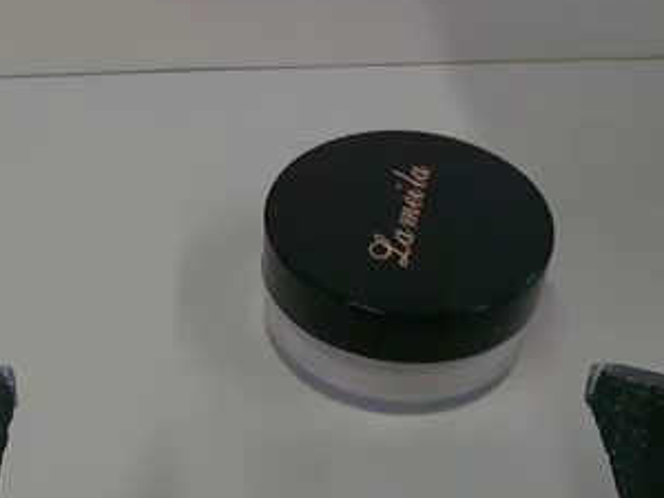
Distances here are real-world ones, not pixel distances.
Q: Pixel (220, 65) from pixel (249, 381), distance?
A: Approximately 0.118 m.
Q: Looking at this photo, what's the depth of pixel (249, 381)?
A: It's roughly 0.165 m from the lens.
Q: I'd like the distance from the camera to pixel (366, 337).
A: Depth: 0.150 m.
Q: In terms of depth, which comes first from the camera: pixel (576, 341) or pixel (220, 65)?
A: pixel (576, 341)
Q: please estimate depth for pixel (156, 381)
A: Somewhere near 0.164 m.
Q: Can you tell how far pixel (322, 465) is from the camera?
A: Close to 0.151 m.
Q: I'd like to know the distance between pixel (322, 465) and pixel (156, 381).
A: ~0.037 m
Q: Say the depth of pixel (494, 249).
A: The camera is 0.157 m from pixel (494, 249).
